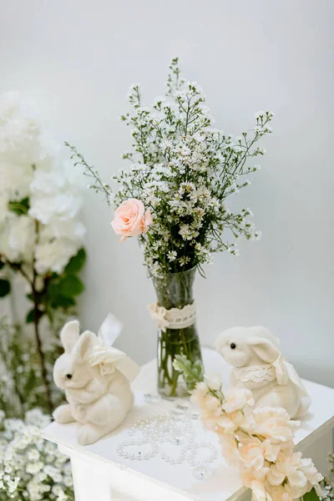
To pick up the clear glass vase located at (176, 336), how wide is it across? Measure in feet.
~0.2 ft
What does the clear glass vase located at (176, 336) measure lengthwise? Measure in feet.
~0.6 ft
Can you estimate how long the lace ribbon on vase located at (172, 316) is? Measure in feet.
~0.2 ft
distance from camera to the pearl necklace? Measure in feet.
~4.4 ft
the depth at the clear glass vase located at (176, 336)? Measure in feet.
~4.7 ft
Where along the depth axis is the white ribbon bow located at (111, 352), counting from the camera? Measure in feet.
~4.4 ft
